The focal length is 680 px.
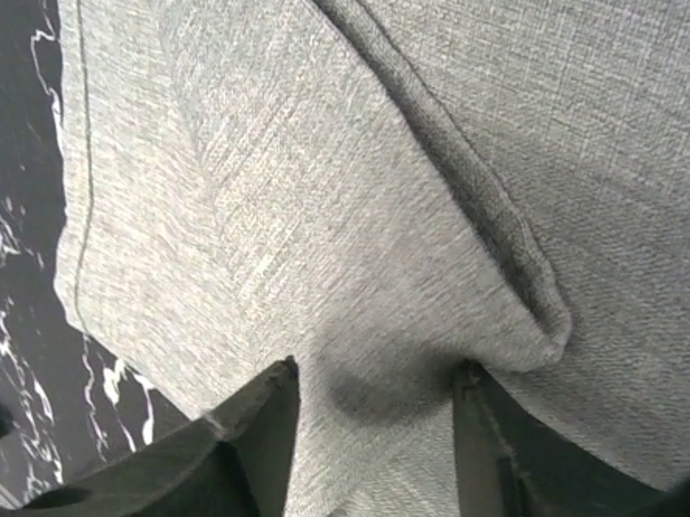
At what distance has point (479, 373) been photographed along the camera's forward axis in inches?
5.09

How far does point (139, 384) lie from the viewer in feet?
0.953

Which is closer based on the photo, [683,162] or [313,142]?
[683,162]

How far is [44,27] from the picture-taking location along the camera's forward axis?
245mm

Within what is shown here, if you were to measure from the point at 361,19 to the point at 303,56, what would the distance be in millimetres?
18

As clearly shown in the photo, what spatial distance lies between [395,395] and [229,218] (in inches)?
2.77

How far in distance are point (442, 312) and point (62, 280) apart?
17.8cm

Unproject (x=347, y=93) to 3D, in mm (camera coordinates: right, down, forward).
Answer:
(1, -37, 155)

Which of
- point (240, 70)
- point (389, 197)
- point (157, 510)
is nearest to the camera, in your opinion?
point (157, 510)

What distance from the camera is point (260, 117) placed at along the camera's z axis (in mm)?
176

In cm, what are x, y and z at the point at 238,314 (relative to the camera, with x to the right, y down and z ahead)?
(-3.2, 1.8, 21.1)

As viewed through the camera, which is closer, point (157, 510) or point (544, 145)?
point (157, 510)

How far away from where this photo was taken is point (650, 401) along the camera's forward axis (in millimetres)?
132

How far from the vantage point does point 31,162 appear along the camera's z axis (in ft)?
0.935

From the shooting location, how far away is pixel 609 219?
127 millimetres

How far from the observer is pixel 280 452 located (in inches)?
5.05

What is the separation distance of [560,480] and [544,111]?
77 millimetres

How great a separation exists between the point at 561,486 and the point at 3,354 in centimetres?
38.2

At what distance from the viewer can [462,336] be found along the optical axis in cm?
15.2

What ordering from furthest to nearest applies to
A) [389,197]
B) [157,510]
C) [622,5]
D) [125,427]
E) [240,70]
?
1. [125,427]
2. [240,70]
3. [389,197]
4. [622,5]
5. [157,510]

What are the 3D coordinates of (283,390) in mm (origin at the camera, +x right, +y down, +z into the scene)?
(-11, 25, 129)

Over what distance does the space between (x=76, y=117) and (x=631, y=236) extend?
0.189 m

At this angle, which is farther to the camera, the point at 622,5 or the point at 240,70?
the point at 240,70
